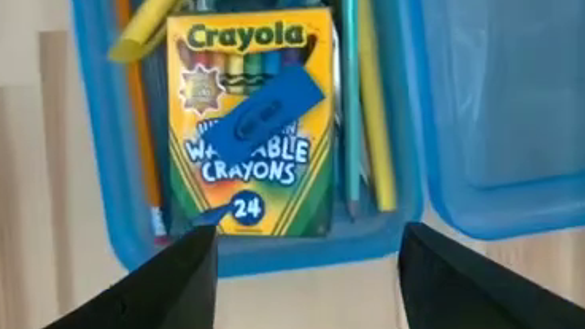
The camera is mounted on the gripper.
Q1. The spot at <452, 97> — depth?
A: 5.3 inches
B: 20.6 inches
C: 10.4 inches
A1. C

Q2. The yellow-green crayon box at <278, 175> — depth?
A: 19.2 inches
B: 8.8 inches
A2. B

Q3. The spot at <355, 23> — depth?
A: 9.5 inches
B: 19.1 inches
A3. A

